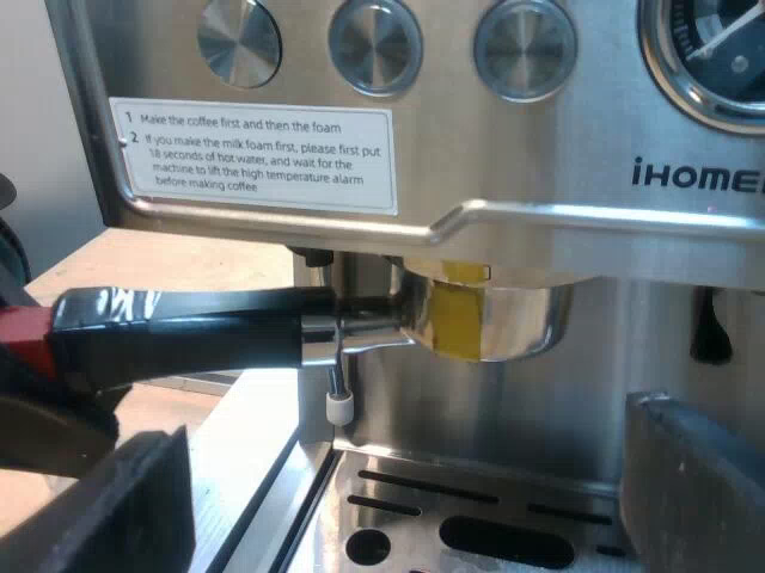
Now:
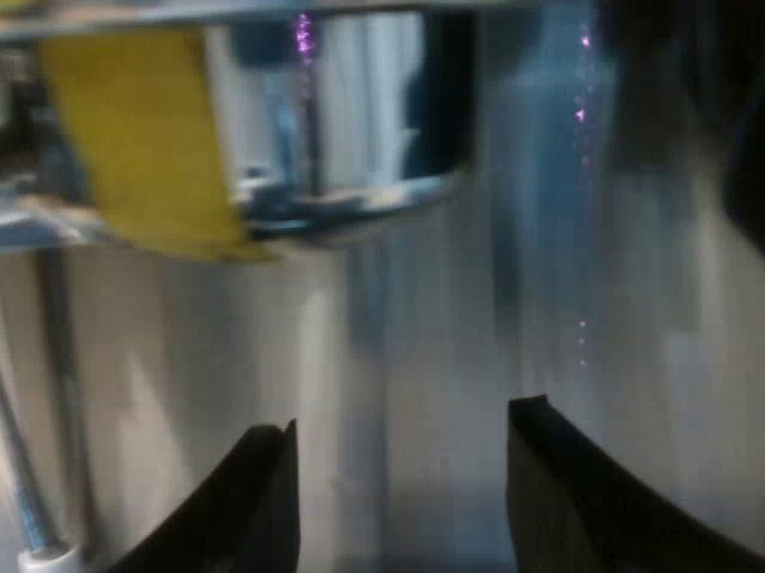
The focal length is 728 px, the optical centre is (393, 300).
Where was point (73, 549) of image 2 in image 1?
[352, 399]
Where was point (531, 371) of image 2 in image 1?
[610, 338]
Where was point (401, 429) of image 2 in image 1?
[534, 360]
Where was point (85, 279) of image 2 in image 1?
[378, 268]
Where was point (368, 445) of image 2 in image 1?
[515, 366]
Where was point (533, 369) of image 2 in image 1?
[612, 337]
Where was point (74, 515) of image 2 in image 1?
[354, 382]
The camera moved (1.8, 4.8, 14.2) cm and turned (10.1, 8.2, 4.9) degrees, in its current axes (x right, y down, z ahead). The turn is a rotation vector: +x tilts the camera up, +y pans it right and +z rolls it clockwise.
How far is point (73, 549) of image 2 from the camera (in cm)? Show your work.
In image 1: (352, 399)
Lens distortion: small
Without the rotation = (352, 399) rotated by (-10.1, -8.2, -4.9) degrees = (257, 546)
Parallax in x = 257 - 73 = 184 px
Pixels from centre = 257 - 393 = -136 px
Depth = (focal length * move right - pixels from centre * move ahead) / parallax = (728 * 1.8 - (-136) * 14.2) / 184 = (1310.4 - (-1931.2)) / 184 = 3241.6 / 184 = 17.6 cm
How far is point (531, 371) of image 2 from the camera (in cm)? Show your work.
In image 1: (610, 338)
Lens distortion: small
Without the rotation = (610, 338) rotated by (-10.1, -8.2, -4.9) degrees = (512, 452)
Parallax in y = 452 - 371 = 81 px
Pixels from centre = 452 - 300 = 152 px
Depth = (focal length * move down - pixels from centre * move ahead) / parallax = (728 * 4.8 - 152 * 14.2) / 81 = (3494.4 - 2158.4) / 81 = 1336 / 81 = 16.5 cm
